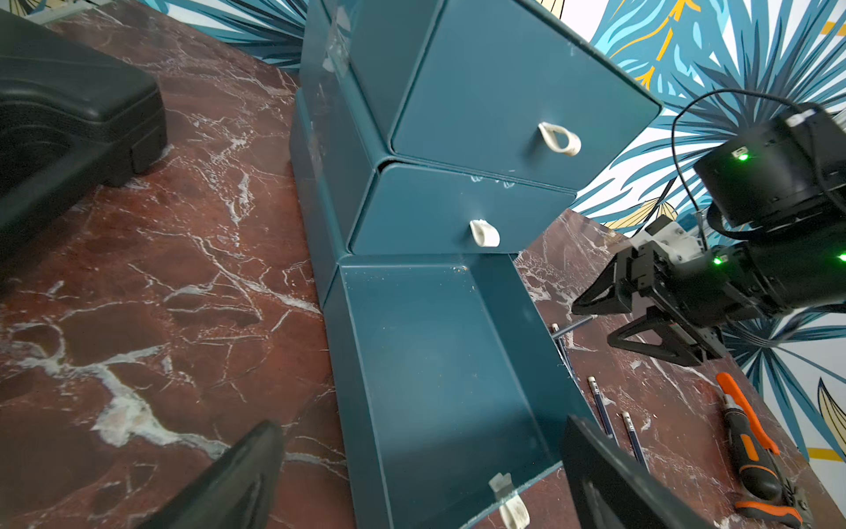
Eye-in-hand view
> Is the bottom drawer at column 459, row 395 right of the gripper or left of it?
Right
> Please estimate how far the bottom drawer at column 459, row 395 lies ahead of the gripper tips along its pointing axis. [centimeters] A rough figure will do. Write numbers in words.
Twelve centimetres
